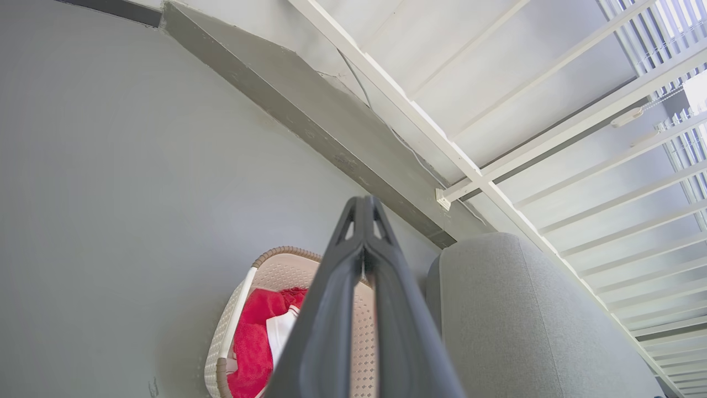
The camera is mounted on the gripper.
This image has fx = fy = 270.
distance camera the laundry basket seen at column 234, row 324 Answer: Approx. 30.2 centimeters.
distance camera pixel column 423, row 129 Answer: Approx. 82.3 centimeters.
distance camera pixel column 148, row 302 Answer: Approx. 37.2 centimeters.
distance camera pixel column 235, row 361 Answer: Approx. 36.3 centimeters.
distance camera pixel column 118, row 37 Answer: Approx. 54.1 centimeters.
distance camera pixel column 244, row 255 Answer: Approx. 49.5 centimeters.
